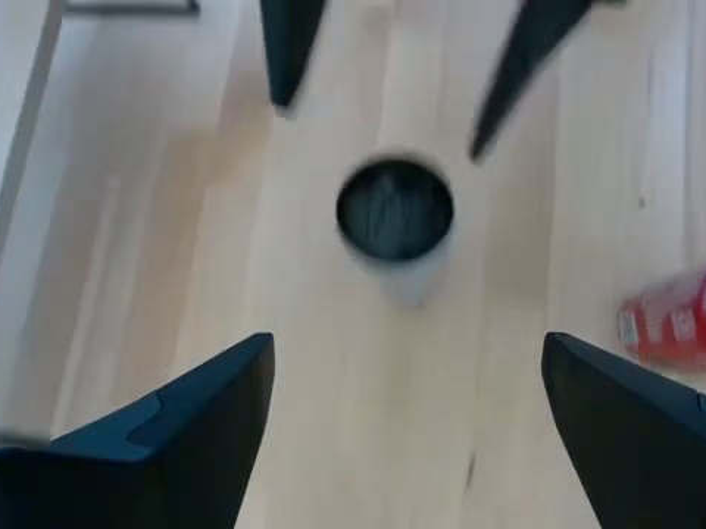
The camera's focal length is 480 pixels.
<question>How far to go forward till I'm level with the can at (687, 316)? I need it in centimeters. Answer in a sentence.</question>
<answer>Counting only the direction the gripper points, the can at (687, 316) is ahead of the jaw tips by 12.7 cm.</answer>
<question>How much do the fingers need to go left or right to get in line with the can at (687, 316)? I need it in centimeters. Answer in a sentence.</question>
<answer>The lateral move that lines the hand up with the can at (687, 316) is 16.0 cm right.</answer>
